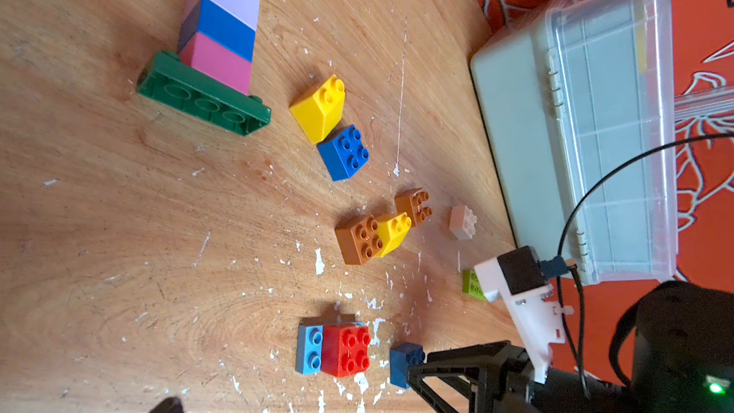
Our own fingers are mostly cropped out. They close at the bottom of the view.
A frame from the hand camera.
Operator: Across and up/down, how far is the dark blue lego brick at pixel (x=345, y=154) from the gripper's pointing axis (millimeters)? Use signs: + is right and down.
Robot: (6, -24)
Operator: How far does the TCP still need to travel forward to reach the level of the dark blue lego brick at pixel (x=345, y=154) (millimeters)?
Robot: 192
